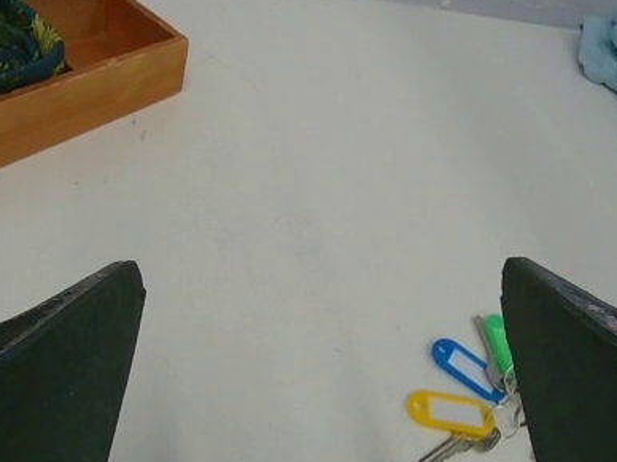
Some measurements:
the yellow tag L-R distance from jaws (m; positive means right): 0.07
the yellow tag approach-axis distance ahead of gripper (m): 0.04
